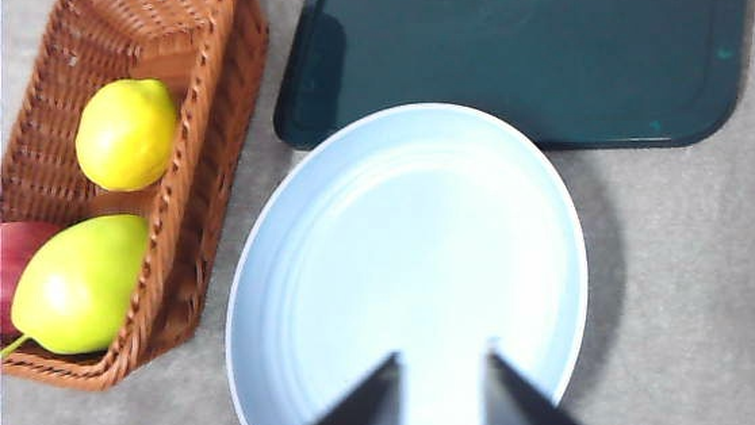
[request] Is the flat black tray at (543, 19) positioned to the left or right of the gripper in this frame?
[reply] right
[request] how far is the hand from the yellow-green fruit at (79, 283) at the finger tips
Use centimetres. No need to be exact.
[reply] 28
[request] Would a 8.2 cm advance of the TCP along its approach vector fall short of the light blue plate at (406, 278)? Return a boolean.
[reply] True
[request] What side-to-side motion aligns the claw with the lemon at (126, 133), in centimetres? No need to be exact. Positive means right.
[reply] -19
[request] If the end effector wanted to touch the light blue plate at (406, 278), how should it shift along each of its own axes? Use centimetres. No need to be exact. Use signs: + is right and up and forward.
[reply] (-2, -6, 19)
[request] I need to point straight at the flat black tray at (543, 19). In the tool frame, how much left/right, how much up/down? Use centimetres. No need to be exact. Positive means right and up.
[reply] (5, 7)
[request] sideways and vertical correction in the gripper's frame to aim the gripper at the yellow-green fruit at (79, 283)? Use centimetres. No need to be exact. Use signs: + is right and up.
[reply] (-19, -6)
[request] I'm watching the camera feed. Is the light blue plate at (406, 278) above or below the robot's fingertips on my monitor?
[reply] Above
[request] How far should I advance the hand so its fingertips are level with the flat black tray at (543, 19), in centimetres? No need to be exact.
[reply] 24
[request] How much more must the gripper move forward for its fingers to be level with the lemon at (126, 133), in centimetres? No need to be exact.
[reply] 27
